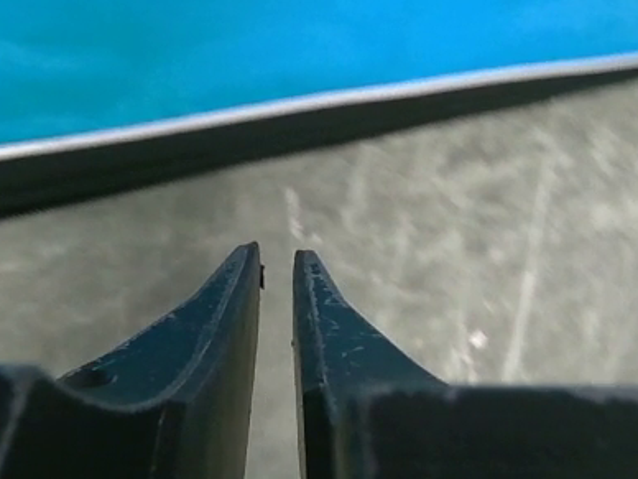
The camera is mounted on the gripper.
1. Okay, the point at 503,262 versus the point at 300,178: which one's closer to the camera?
point at 300,178
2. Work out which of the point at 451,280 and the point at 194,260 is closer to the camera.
point at 194,260
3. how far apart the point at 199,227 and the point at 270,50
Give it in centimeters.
6.6
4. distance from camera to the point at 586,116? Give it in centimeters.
31.8
